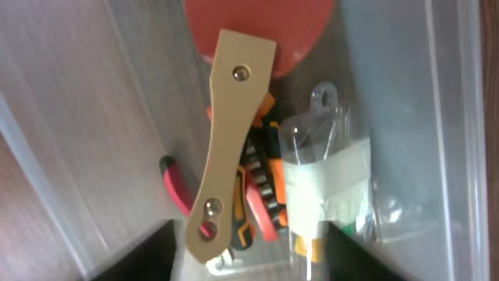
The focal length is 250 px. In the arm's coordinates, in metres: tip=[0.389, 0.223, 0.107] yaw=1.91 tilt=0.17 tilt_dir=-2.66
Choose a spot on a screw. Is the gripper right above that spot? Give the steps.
Screw: pixel (242, 72)
Where the gripper would land: (250, 156)
Gap right in the picture: about -0.005 m
Gap up in the picture: about 0.058 m
Picture right, in the arm's axes = (cos(yaw), sin(yaw)) = (cos(1.91), sin(1.91)) = (-0.333, 0.943)
Picture up, in the arm's axes = (-sin(yaw), cos(yaw)) = (-0.943, -0.333)
Move = gap right * picture right + gap up * picture up = -0.005 * (-0.333, 0.943) + 0.058 * (-0.943, -0.333) = (-0.053, -0.024) m
New position = tip + move = (0.389, 0.223) + (-0.053, -0.024) = (0.336, 0.199) m
Distance to move = sqrt((-0.053)^2 + (-0.024)^2) = 0.058 m
Lined up (within 0.02 m)? 0.058 >= 0.02, so no
